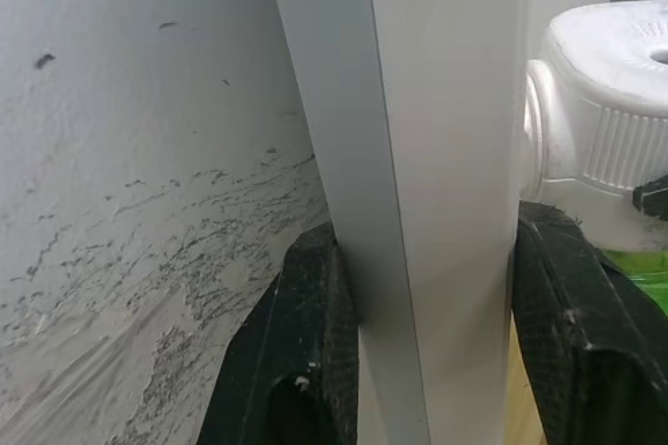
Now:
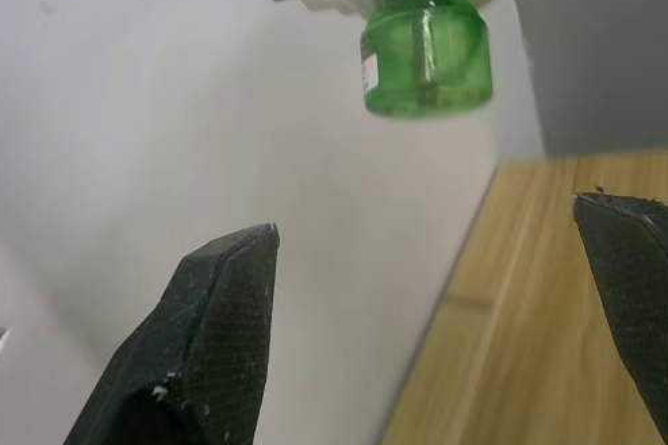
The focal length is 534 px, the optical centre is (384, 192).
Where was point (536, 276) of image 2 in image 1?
hidden
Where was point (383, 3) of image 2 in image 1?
moved
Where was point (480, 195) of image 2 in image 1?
hidden
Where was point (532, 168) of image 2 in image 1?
hidden
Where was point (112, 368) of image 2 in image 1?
on the gripper
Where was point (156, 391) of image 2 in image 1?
on the gripper
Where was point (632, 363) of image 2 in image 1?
on the gripper
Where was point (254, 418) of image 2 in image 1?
on the gripper
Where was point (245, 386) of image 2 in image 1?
on the gripper
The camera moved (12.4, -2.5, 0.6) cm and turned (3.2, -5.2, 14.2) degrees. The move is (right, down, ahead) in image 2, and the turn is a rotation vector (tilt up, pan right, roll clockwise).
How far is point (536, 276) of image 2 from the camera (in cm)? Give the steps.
Same point in image 1: hidden, so can't triangulate
Estimated depth ≈ 43.4 cm
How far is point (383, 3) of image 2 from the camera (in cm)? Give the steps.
Same point in image 1: it moved, so can't triangulate
Estimated depth ≈ 16.0 cm
